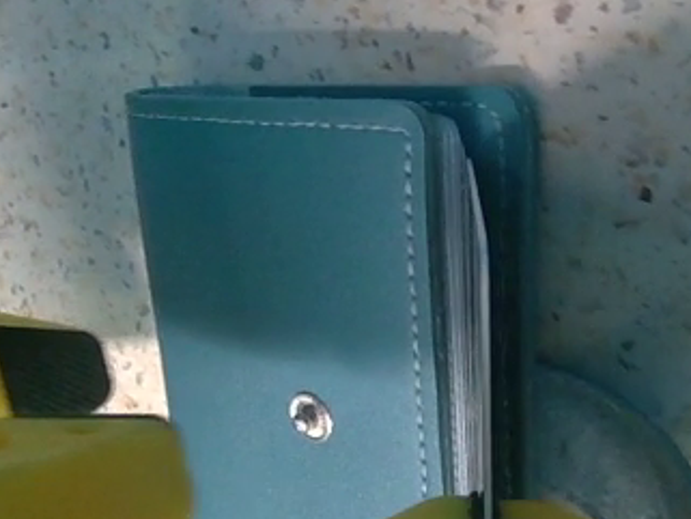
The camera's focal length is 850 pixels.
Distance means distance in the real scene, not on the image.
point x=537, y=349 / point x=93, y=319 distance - 12.6 centimeters
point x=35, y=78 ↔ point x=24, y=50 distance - 0.7 centimeters
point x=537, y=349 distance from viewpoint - 12.7 centimeters
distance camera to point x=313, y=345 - 13.9 centimeters
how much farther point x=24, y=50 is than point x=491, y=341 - 8.9 centimeters
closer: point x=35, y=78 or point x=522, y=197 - point x=522, y=197
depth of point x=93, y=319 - 21.6 centimeters
